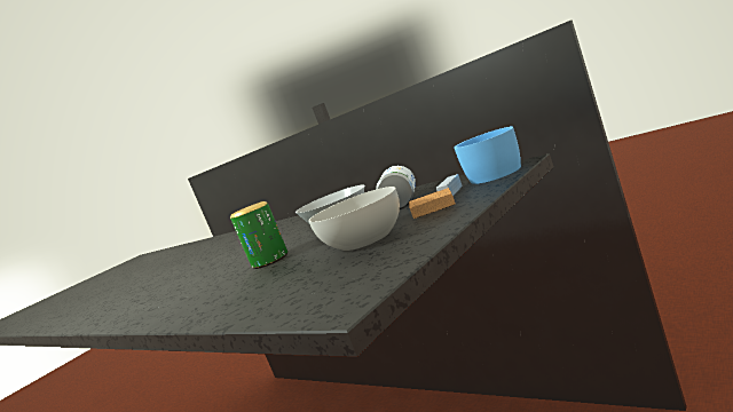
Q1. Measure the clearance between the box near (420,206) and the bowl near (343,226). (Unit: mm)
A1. 22

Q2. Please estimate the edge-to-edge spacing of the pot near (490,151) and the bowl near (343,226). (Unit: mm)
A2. 170

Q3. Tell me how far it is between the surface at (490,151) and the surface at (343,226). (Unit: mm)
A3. 322

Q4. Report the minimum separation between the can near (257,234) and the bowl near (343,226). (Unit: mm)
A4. 112

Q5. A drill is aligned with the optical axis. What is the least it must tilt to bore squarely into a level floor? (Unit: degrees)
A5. 81

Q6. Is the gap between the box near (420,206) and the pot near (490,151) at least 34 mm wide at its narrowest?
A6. Yes

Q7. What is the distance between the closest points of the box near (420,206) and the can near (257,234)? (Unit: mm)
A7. 251

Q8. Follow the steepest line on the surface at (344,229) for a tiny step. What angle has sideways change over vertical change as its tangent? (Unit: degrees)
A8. 13

